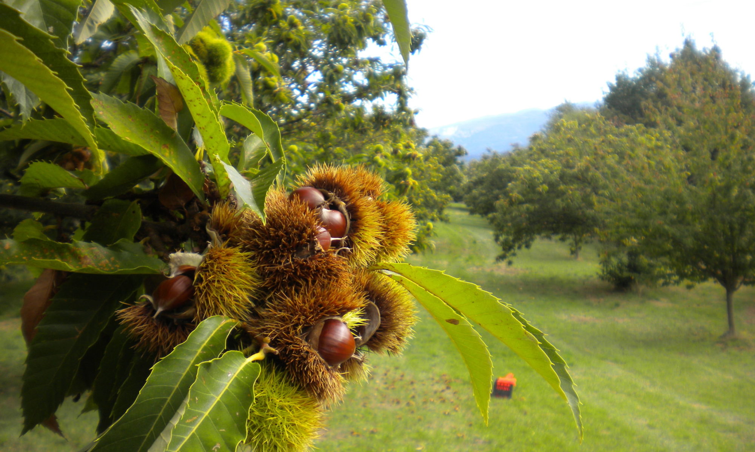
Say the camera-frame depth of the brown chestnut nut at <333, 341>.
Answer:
361 millimetres.
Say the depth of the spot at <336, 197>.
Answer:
418 millimetres.
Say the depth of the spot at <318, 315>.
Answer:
358 millimetres.
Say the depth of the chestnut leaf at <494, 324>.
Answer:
352 millimetres.
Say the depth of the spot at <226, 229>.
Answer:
368 millimetres.
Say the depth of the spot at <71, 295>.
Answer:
375 millimetres.
